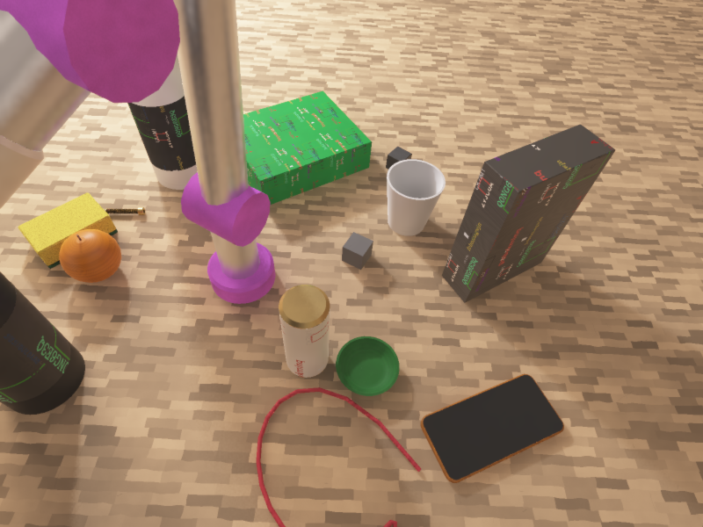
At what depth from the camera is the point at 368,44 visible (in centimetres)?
105.0

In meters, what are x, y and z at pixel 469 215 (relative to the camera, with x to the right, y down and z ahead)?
(0.144, -0.058, 0.545)

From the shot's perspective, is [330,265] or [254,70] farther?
[254,70]

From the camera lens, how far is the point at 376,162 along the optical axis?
2.632 feet

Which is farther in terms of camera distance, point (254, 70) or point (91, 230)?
point (254, 70)

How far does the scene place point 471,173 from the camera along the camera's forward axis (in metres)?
0.798

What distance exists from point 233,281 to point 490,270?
33.9 cm

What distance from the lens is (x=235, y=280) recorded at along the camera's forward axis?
1.942 feet

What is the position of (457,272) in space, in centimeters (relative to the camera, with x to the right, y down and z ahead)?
(14.6, 1.3, 61.8)

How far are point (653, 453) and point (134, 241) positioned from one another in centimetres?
73.5

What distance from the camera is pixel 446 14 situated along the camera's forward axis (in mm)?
1164

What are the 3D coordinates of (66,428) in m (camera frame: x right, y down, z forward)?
(-0.320, 0.185, 0.503)

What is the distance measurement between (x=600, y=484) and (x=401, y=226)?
0.408 m

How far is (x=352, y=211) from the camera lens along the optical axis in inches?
28.61

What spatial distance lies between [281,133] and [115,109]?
0.357 meters

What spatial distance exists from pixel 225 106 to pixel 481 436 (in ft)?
1.461

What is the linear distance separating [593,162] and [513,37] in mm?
763

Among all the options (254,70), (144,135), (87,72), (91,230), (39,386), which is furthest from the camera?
(254,70)

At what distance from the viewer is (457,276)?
0.621m

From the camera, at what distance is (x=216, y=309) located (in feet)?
1.983

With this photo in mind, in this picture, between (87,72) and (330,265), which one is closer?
(87,72)

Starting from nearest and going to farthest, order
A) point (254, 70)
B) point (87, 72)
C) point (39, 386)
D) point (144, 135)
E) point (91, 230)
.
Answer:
point (87, 72) → point (39, 386) → point (91, 230) → point (144, 135) → point (254, 70)

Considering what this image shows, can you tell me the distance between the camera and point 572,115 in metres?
0.922
